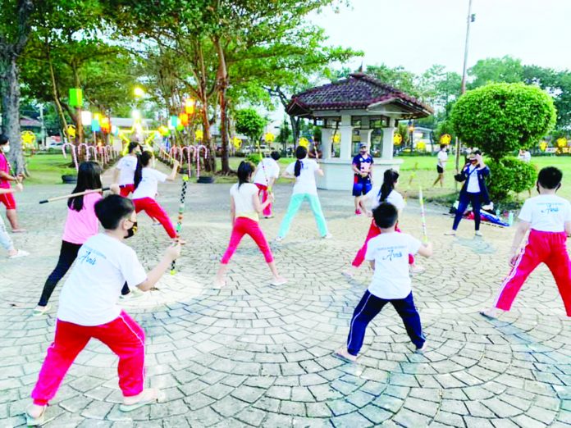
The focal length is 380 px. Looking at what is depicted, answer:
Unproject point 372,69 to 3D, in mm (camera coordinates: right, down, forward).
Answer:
(12619, -20914, 55000)

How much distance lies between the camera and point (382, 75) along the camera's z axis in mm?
53938

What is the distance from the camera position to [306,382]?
3.13m

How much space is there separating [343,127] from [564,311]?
41.1 feet

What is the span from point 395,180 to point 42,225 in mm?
8301

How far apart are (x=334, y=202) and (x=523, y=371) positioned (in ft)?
33.2

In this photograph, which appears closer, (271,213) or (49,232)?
(49,232)

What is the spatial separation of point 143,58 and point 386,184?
75.0ft

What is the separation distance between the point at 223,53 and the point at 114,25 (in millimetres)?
5283

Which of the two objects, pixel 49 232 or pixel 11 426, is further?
pixel 49 232

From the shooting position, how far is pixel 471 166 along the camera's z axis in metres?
8.27

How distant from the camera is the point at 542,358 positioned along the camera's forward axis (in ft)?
11.6

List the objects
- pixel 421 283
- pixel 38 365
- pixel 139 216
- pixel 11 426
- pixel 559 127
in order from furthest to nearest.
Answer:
pixel 559 127
pixel 139 216
pixel 421 283
pixel 38 365
pixel 11 426

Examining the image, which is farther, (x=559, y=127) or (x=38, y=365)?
(x=559, y=127)

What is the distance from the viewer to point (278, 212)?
36.6ft

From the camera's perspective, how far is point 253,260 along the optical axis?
257 inches

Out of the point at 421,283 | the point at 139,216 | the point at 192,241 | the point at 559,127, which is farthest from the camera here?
the point at 559,127

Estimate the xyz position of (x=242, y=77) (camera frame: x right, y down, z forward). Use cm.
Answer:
(-256, -812, 2262)

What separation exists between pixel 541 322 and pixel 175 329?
406 centimetres

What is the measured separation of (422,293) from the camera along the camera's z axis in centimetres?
512

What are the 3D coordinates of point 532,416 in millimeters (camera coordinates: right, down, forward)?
(1785, 1465, 2748)

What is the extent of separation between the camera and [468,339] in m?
3.86

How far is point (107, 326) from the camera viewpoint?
2531 millimetres
